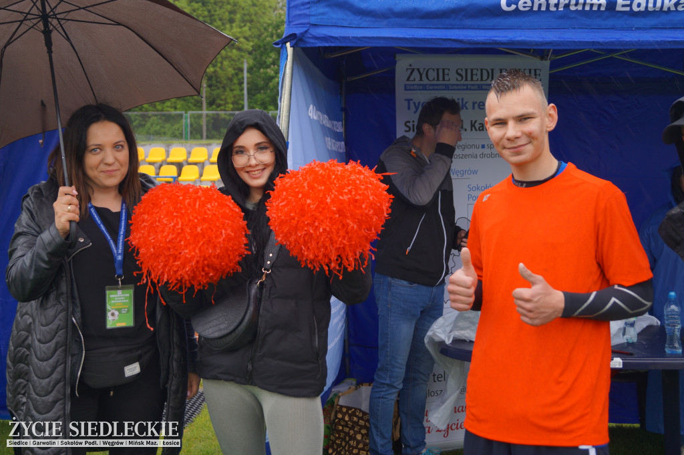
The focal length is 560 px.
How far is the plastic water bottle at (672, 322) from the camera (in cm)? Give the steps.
Edge pixels: (672, 291), (673, 353)
Physical size ≈ 37.8 cm
Apparent size = √((673 - 672)² + (353 - 291)²) = 62 px
Distance = focal length · physical size / apparent size = 560 · 37.8 / 62 = 341.4 cm
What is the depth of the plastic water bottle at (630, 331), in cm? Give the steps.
Edge pixels: (628, 318), (630, 343)
Physical size ≈ 14.9 cm
Apparent size = √((630 - 628)² + (343 - 318)²) = 25 px
Distance = focal length · physical size / apparent size = 560 · 14.9 / 25 = 333.8 cm
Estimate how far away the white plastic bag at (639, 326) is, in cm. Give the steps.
Edge pixels: (610, 335), (659, 320)
Physical size ≈ 31.4 cm
Apparent size = √((659 - 610)² + (335 - 320)²) = 51 px
Distance = focal length · physical size / apparent size = 560 · 31.4 / 51 = 344.8 cm
